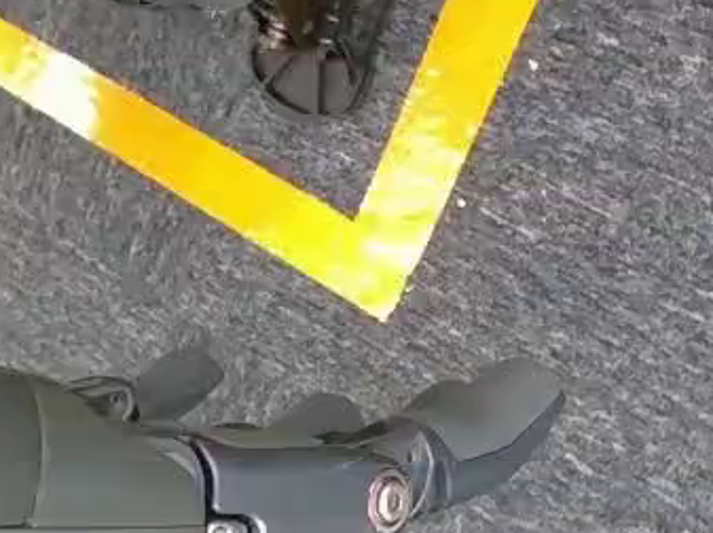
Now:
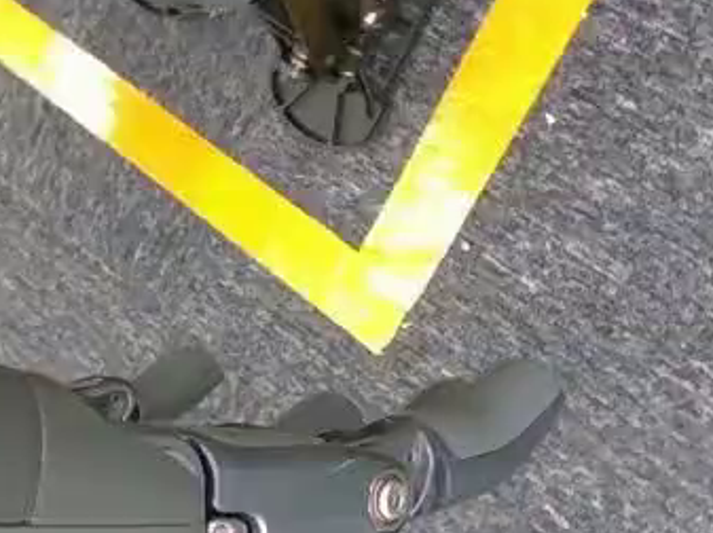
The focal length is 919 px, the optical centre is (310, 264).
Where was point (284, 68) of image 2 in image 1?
[263, 42]
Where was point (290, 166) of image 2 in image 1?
[277, 142]
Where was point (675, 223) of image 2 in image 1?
[669, 154]
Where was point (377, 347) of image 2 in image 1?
[383, 315]
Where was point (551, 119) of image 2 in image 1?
[534, 65]
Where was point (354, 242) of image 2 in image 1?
[349, 211]
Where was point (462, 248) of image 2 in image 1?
[457, 205]
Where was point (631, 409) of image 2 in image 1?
[643, 347]
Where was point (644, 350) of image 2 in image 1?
[650, 286]
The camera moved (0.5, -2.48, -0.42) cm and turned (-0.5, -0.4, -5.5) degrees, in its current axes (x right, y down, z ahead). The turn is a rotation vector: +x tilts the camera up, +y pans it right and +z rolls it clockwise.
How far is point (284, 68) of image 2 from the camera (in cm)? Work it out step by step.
In image 1: (263, 42)
Lens distortion: small
With the camera's turn undone = (263, 42) rotated by (0.5, 0.4, 5.5) degrees = (291, 30)
Shift in y = 30 − 68 = -38 px
Pixels from centre = 30 − 264 = -234 px
Depth = (focal length × move down − pixels from centre × move ahead) ÷ shift = (919 × (-2.48) − (-234) × (-0.42)) ÷ (-38) = (-2279.12 − 98.28) ÷ (-38) = -2377.4 ÷ (-38) = 62.6 cm
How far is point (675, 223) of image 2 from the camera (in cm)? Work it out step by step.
In image 1: (669, 154)
Lens distortion: small
With the camera's turn undone = (669, 154) rotated by (0.5, 0.4, 5.5) degrees = (686, 181)
Shift in y = 181 − 223 = -42 px
Pixels from centre = 181 − 264 = -83 px
Depth = (focal length × move down − pixels from centre × move ahead) ÷ shift = (919 × (-2.48) − (-83) × (-0.42)) ÷ (-42) = (-2279.12 − 34.86) ÷ (-42) = -2313.98 ÷ (-42) = 55.1 cm
